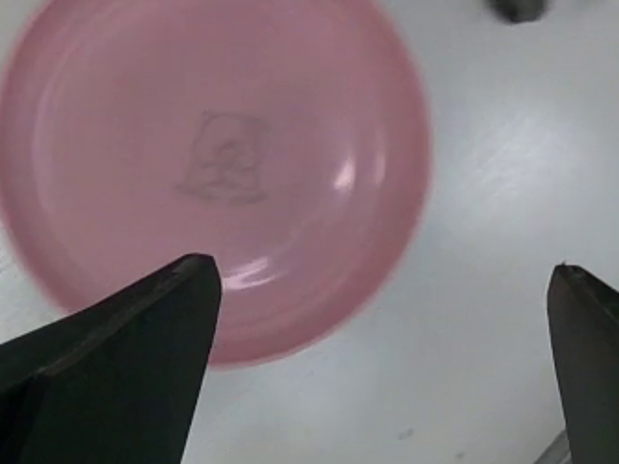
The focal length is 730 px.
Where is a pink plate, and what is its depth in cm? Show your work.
Location: (209, 139)
Opposite edges: (8, 63), (419, 215)
Size in pixels = sqrt((419 - 8)**2 + (215 - 63)**2) = 438 px
Actual size ~ 19.6 cm
Depth = focal length * actual size / size in pixels = 730 * 19.6 / 438 = 32.7 cm
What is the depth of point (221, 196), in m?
0.345
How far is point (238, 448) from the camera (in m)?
0.375
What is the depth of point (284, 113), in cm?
35.5
